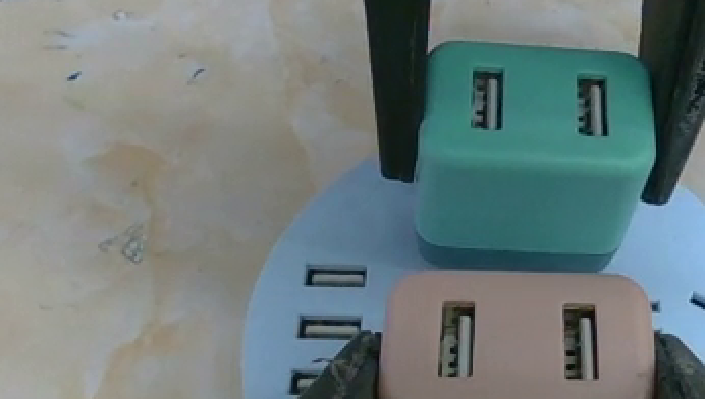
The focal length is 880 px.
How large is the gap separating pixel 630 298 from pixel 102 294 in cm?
14.2

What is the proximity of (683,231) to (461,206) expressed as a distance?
59 millimetres

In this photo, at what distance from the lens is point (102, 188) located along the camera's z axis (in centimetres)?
24.5

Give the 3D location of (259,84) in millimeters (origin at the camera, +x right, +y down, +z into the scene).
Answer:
(-25, -32, 261)

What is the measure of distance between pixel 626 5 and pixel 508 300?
0.17m

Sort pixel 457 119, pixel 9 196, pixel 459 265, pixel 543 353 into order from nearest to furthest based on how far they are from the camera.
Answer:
1. pixel 543 353
2. pixel 457 119
3. pixel 459 265
4. pixel 9 196

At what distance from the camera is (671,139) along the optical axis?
0.480 feet

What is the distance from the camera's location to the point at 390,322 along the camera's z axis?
129 millimetres

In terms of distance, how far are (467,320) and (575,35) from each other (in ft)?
0.52

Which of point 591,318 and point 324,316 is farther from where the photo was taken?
point 324,316

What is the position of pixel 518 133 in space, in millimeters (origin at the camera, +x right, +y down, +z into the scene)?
(28, -11, 145)

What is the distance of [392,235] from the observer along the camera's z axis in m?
0.19

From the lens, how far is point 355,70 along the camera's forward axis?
0.26m

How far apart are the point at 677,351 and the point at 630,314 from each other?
0.033 feet

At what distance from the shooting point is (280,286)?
0.615ft

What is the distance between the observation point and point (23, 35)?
0.28 metres

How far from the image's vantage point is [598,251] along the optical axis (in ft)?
0.54

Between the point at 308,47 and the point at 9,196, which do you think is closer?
the point at 9,196

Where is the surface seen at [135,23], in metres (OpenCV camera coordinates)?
(-0.062, -0.052, 0.279)

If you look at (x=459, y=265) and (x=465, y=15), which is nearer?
(x=459, y=265)

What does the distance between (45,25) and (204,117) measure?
0.206 feet

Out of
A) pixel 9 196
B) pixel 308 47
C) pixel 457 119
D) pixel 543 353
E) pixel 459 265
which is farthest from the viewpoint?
pixel 308 47

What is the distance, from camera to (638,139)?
5.59 inches
